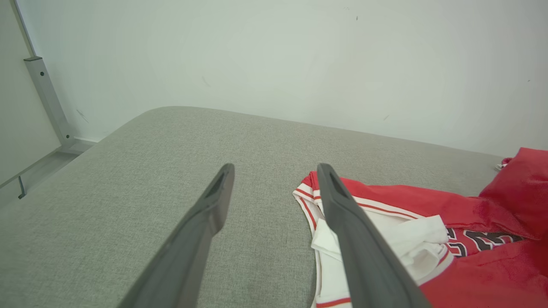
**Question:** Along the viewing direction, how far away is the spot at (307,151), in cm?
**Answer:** The camera is separated from the spot at (307,151) by 35.8 cm.

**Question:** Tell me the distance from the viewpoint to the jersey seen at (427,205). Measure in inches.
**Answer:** From the viewpoint of this photo, the jersey seen at (427,205) is 10.2 in away.

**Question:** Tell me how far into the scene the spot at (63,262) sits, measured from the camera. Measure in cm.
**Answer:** Along the camera's viewing axis, the spot at (63,262) is 17.9 cm out.

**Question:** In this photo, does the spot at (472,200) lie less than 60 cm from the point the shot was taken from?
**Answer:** Yep.

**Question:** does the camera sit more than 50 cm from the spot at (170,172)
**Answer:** Nope.

